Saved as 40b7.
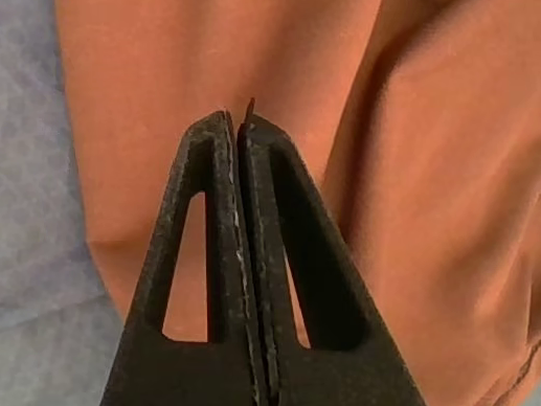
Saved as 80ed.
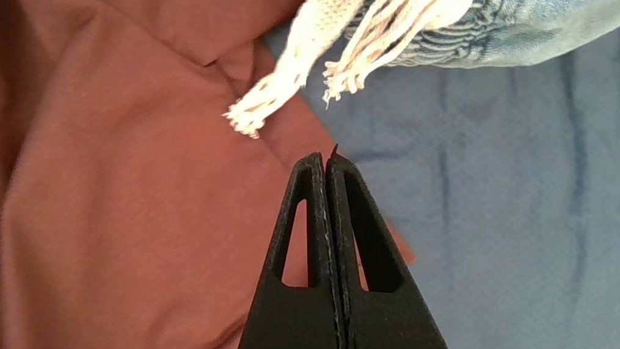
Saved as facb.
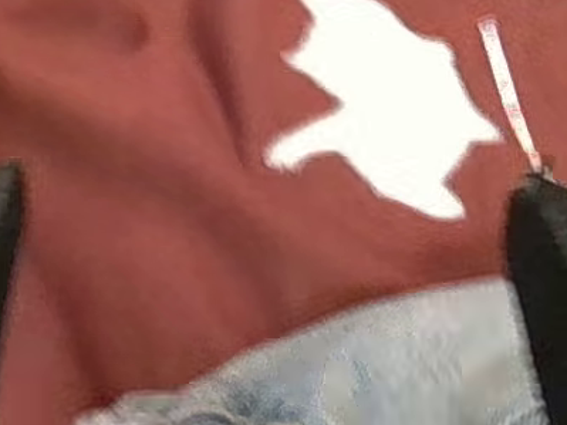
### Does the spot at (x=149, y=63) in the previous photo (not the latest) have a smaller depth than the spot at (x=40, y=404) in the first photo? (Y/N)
Y

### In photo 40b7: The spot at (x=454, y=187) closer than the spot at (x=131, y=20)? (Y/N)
N

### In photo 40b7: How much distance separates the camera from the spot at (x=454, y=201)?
30.4 centimeters

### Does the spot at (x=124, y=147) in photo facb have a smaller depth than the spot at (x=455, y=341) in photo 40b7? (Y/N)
Y

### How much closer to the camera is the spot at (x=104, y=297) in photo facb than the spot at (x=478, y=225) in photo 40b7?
9.3 centimeters

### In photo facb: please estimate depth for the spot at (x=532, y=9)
30.8 centimeters

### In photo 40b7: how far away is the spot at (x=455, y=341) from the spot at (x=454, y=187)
7.0 centimeters

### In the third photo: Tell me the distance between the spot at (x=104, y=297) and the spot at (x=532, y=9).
17.2 centimeters

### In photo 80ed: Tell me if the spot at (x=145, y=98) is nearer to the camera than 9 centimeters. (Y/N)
N

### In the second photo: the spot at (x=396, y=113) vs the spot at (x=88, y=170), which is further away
The spot at (x=396, y=113)

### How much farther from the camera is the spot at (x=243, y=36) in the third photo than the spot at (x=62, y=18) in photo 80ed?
9.2 centimeters

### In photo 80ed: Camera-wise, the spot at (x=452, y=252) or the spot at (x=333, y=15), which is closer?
The spot at (x=333, y=15)

